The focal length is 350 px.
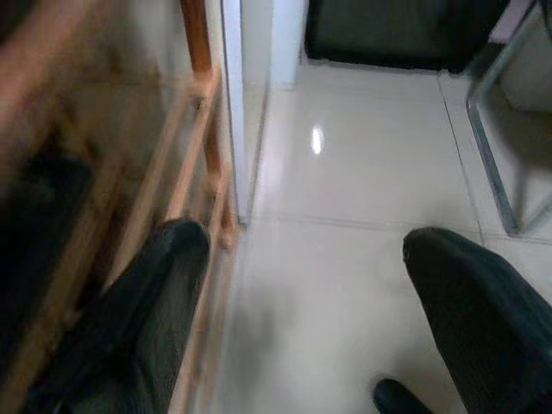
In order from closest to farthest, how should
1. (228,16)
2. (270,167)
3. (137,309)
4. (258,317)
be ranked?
(137,309) < (228,16) < (258,317) < (270,167)

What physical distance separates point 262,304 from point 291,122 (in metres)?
0.559

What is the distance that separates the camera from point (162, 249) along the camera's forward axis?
77mm

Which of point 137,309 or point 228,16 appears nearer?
point 137,309

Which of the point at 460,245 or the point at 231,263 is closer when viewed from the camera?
the point at 460,245

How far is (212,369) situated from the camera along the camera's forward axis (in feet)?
2.317

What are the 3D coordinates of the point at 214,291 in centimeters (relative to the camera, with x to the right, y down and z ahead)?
(-14.2, 18.5, 76.9)

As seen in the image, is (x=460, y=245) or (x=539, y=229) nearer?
(x=460, y=245)

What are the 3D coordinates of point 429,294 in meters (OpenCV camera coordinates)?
(0.038, 0.022, 0.089)

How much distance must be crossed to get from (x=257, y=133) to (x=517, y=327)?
1023mm

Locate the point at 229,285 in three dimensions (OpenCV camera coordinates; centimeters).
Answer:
(-11.2, 17.8, 79.7)

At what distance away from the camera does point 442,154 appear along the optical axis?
102.2 cm

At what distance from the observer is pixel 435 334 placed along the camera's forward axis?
86mm

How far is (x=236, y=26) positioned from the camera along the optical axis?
0.457 meters

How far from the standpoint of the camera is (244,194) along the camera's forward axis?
0.758 m

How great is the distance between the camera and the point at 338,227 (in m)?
0.882

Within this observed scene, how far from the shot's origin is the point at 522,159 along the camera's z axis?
1.027 metres

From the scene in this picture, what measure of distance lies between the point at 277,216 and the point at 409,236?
2.642 ft

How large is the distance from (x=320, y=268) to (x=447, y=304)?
0.757m

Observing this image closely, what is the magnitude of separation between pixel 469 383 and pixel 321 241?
2.600 ft

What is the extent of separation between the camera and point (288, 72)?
117.6cm

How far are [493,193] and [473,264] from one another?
1.040 metres

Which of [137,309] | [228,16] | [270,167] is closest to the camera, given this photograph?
[137,309]
